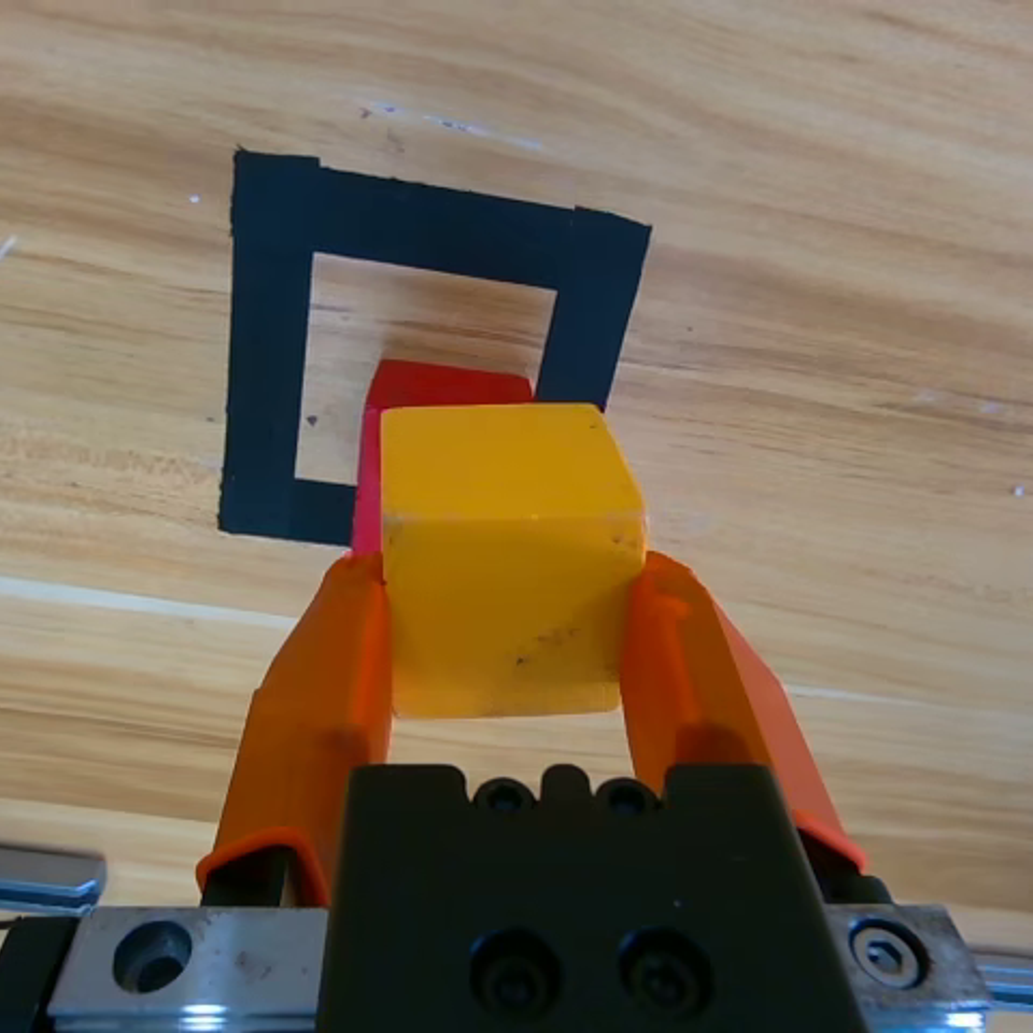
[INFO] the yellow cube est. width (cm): 4.0
